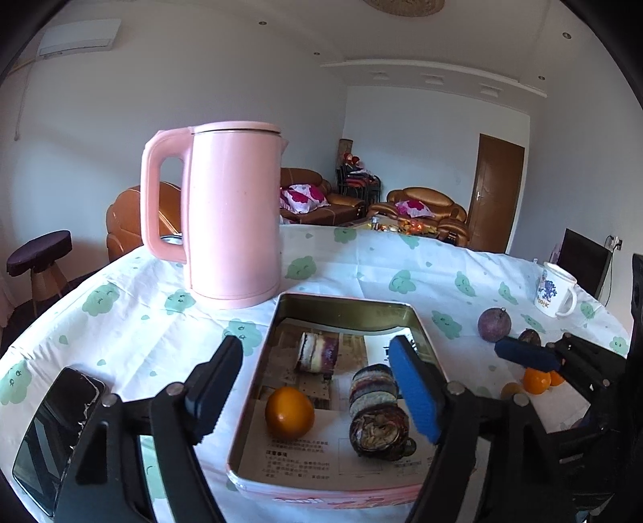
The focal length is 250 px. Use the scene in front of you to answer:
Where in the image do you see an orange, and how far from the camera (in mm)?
(289, 412), 146 mm

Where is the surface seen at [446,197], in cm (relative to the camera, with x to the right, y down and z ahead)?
(213.4, -125.9, 342.3)

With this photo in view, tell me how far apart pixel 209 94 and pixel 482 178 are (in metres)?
4.223

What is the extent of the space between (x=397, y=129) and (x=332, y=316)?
4.606m

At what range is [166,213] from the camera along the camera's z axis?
101.6 centimetres

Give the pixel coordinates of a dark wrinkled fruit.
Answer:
(378, 419)

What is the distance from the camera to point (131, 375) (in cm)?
17.3

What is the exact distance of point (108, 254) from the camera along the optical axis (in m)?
1.594

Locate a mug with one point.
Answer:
[557, 290]

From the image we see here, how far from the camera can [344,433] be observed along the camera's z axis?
0.532ft

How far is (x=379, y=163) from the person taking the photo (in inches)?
161.36

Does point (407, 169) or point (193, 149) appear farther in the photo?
point (407, 169)

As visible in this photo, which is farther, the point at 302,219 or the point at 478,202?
the point at 478,202

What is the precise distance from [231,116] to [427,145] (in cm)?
323.2

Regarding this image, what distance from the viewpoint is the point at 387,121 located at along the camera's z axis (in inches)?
147.50

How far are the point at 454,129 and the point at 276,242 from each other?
4.524 m

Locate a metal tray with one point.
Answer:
(422, 322)

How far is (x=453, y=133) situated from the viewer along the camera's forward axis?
3230 millimetres

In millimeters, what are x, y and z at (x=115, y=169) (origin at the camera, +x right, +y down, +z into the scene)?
(-1731, -920, 1453)

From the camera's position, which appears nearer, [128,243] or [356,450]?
[356,450]

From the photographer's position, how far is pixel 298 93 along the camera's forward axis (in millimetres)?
2956
